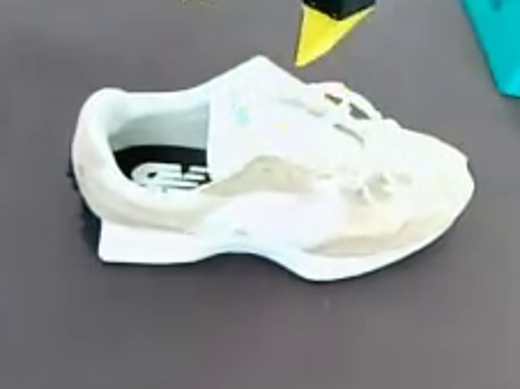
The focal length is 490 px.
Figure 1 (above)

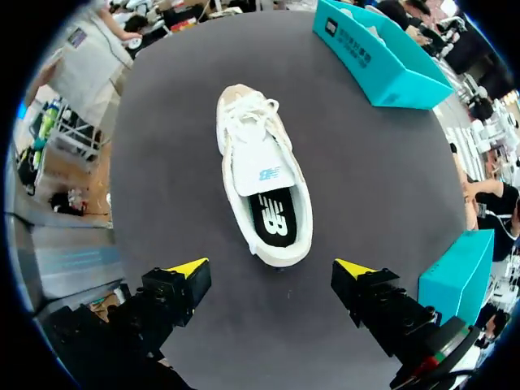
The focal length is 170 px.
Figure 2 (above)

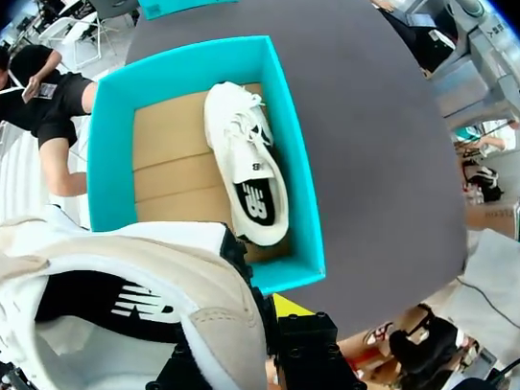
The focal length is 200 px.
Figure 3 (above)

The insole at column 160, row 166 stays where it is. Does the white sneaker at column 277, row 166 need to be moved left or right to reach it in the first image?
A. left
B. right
A
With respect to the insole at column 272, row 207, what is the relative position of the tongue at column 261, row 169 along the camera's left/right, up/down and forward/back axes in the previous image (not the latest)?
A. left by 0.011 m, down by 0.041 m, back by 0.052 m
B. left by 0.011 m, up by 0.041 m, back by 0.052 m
B
